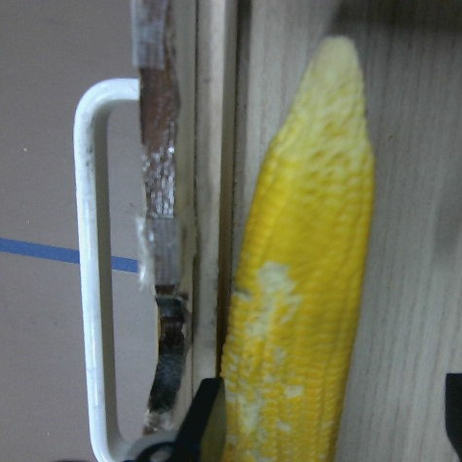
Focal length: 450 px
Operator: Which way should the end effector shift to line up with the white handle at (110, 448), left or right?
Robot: left
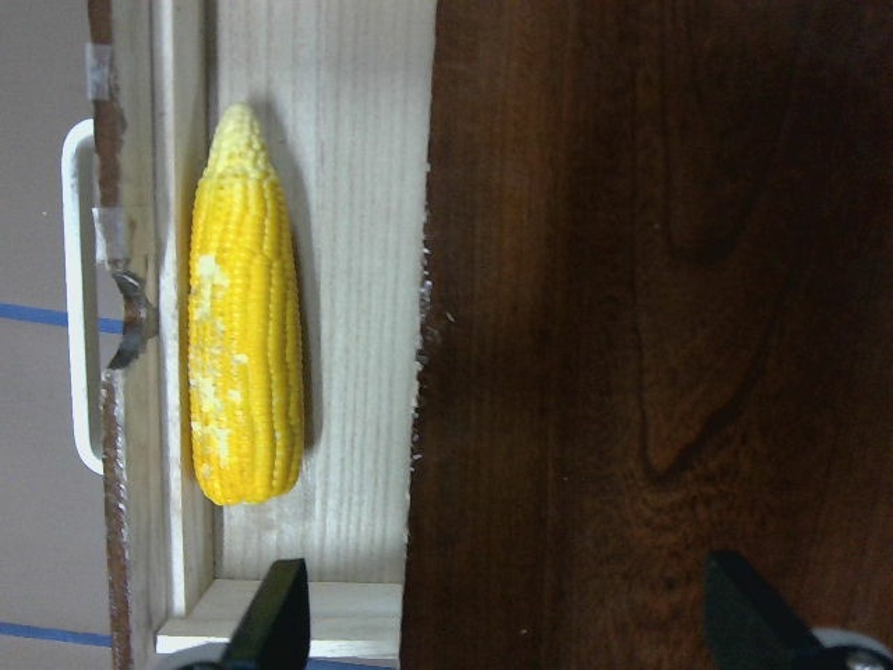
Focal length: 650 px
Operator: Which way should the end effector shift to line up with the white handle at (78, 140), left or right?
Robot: left
